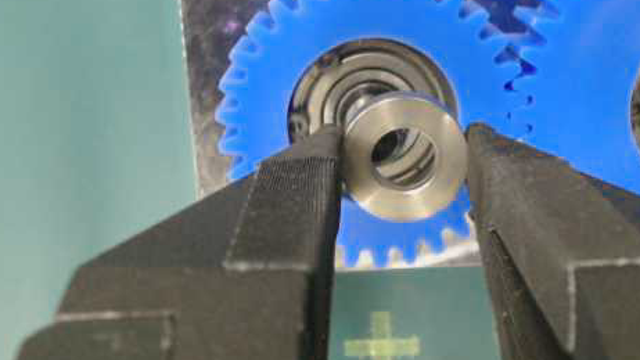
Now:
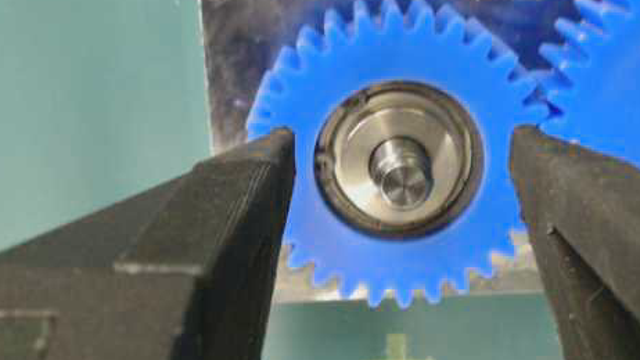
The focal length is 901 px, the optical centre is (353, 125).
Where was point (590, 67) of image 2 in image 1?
[563, 24]
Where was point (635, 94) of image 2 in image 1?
[607, 51]
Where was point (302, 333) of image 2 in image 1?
hidden
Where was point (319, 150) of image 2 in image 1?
[293, 110]
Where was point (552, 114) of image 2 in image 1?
[524, 71]
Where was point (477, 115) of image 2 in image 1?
[449, 74]
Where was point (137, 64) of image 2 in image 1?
[119, 40]
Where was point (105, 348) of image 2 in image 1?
on the gripper
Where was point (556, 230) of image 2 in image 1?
on the gripper
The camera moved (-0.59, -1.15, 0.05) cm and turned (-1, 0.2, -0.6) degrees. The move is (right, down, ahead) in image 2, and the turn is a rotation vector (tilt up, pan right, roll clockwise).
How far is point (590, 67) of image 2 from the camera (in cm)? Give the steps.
Same point in image 1: (563, 24)
Lens distortion: small
Corrected for the turn = (563, 24) rotated by (1, -0.2, 0.6) degrees = (561, 10)
Parallax in y = 10 - 67 = -57 px
Pixels from centre = 10 - 125 = -115 px
Depth = (focal length * move down - pixels from centre * move ahead) / parallax = (901 * (-1.15) - (-115) * 0.05) / (-57) = (-1036.15 - (-5.75)) / (-57) = -1030.4 / (-57) = 18.1 cm
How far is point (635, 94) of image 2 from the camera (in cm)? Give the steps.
Same point in image 1: (607, 51)
Lens distortion: small
Corrected for the turn = (607, 51) rotated by (1, -0.2, 0.6) degrees = (605, 38)
Parallax in y = 38 - 94 = -56 px
Pixels from centre = 38 - 125 = -87 px
Depth = (focal length * move down - pixels from centre * move ahead) / parallax = (901 * (-1.15) - (-87) * 0.05) / (-56) = (-1036.15 - (-4.35)) / (-56) = -1031.8 / (-56) = 18.4 cm
